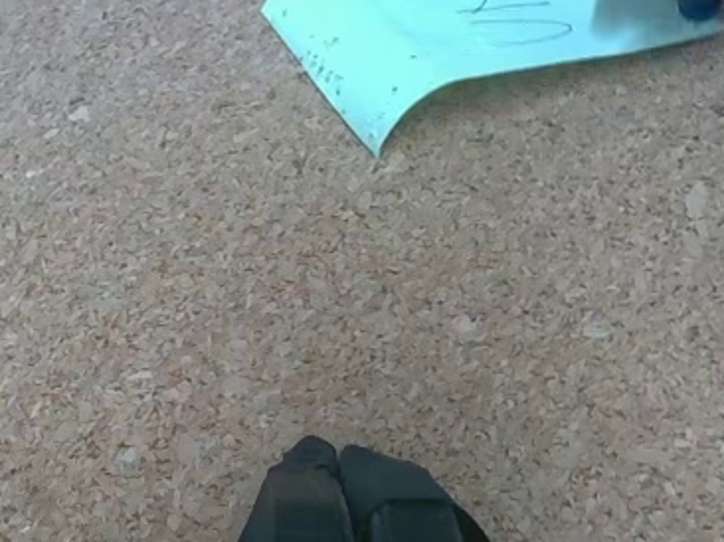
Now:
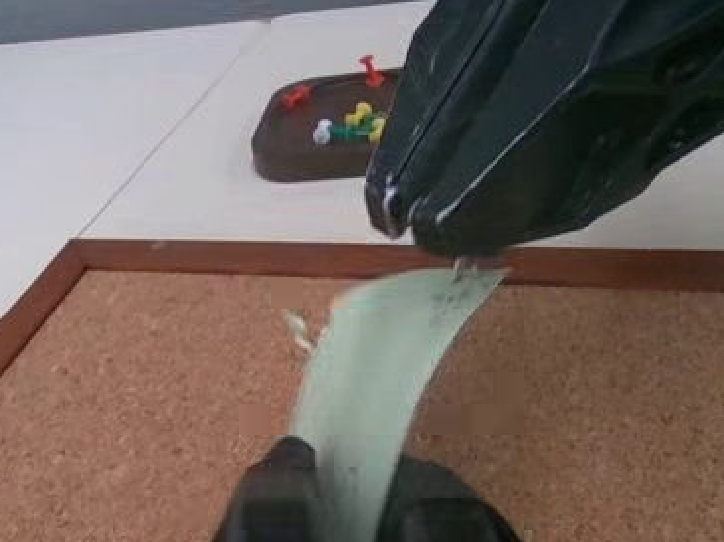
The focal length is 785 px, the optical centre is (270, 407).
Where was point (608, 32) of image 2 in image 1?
out of view
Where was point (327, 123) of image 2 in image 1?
out of view
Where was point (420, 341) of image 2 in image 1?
moved
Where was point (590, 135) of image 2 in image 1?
on the gripper
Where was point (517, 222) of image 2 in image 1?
on the gripper
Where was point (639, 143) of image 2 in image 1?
on the gripper
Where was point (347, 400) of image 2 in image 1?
moved
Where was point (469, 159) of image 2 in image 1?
on the gripper
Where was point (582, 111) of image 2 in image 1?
on the gripper
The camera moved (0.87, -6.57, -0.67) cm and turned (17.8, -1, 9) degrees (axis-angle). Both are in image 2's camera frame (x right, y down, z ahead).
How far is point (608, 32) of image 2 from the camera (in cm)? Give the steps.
Same point in image 1: out of view, so can't triangulate
Estimated depth ≈ 7.1 cm
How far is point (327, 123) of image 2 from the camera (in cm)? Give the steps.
Same point in image 1: out of view, so can't triangulate
Estimated depth ≈ 36.3 cm
